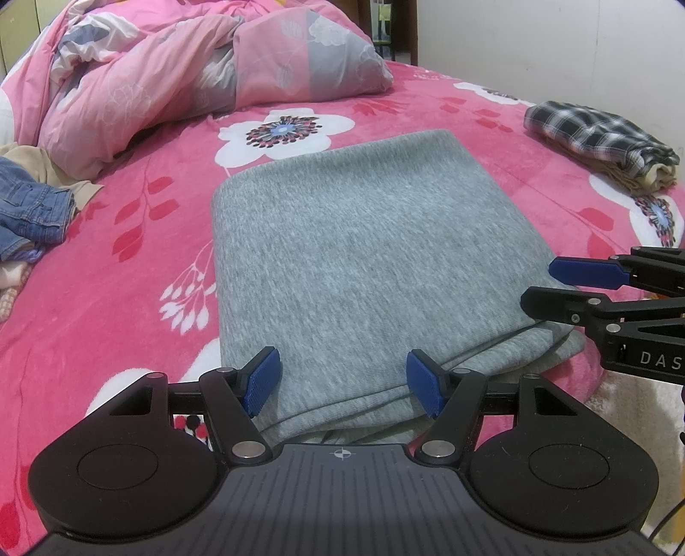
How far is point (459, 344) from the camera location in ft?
0.51

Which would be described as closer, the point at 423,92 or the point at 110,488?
the point at 110,488

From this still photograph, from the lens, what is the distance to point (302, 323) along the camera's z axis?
175mm

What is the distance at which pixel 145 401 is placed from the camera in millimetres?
75

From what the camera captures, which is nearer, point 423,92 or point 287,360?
point 287,360

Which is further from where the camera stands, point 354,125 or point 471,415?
point 354,125

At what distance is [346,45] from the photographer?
0.52m

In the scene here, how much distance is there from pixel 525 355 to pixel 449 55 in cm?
198.1

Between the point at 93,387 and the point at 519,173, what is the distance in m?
0.51

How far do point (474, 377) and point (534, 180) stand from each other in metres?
0.36

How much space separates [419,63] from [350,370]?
221.2cm

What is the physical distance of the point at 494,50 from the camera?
119.4 centimetres

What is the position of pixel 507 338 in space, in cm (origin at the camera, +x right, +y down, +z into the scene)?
(8.9, 3.0, 15.7)

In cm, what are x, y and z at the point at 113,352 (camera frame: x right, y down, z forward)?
(-19.3, 5.8, 21.5)

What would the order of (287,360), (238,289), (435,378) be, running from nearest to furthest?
(435,378) → (287,360) → (238,289)

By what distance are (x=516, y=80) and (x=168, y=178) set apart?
159.9 cm

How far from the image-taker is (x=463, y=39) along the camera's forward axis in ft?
4.34

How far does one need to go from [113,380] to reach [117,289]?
0.374ft

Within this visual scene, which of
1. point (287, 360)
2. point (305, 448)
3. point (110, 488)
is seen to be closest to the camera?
point (110, 488)

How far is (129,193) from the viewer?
0.42 m

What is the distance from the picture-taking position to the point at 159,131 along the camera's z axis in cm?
58.2

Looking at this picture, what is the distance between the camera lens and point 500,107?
1.868 ft

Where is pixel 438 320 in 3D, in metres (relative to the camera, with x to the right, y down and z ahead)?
(0.051, 0.020, 0.166)
